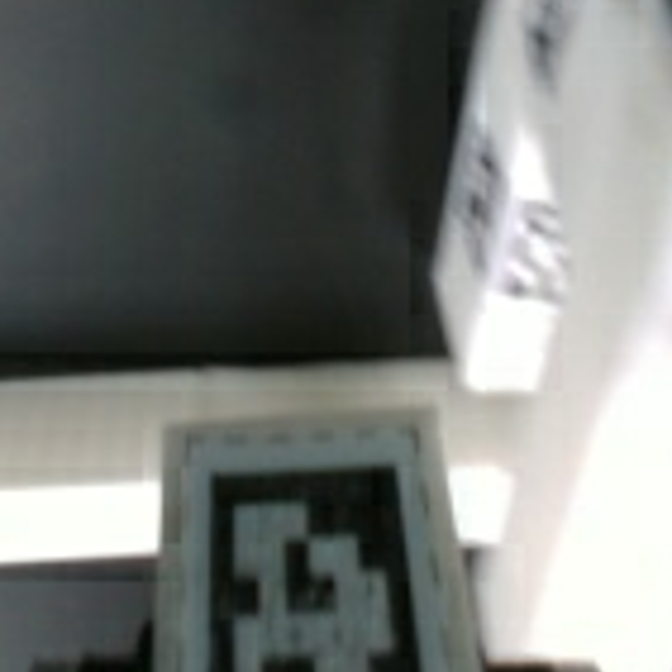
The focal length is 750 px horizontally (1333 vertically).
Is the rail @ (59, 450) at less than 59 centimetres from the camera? Yes
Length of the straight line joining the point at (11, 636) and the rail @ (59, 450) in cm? It comes to 9.5 centimetres.
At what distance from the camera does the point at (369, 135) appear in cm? It's roughly 23.4 centimetres from the lens.
